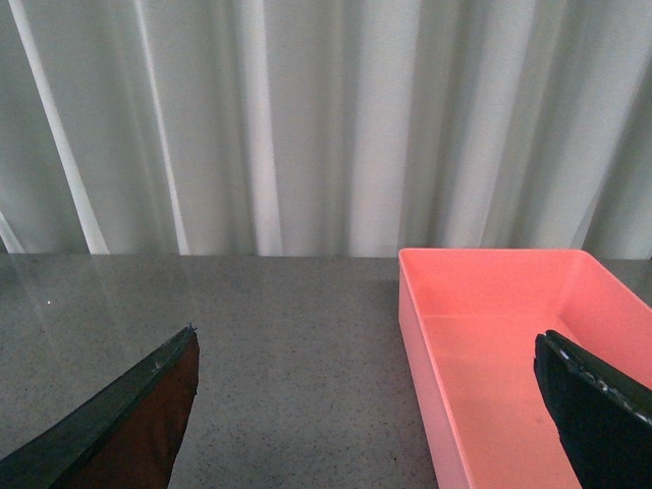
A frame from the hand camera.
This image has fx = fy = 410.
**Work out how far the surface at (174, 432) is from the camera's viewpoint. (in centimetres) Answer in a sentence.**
Measured from the camera, the surface at (174, 432) is 8.8 centimetres away.

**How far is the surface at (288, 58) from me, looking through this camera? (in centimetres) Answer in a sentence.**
The camera is separated from the surface at (288, 58) by 55.0 centimetres.

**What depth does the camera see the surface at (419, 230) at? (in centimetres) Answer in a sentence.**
From the viewpoint of this photo, the surface at (419, 230) is 72.0 centimetres away.

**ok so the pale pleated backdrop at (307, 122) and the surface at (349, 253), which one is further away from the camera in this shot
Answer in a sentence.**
Between the pale pleated backdrop at (307, 122) and the surface at (349, 253), the more distant from the lens is the surface at (349, 253).

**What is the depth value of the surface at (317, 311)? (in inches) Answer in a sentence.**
Along the camera's viewing axis, the surface at (317, 311) is 22.4 inches out.

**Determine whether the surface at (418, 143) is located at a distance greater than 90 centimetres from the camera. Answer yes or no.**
No

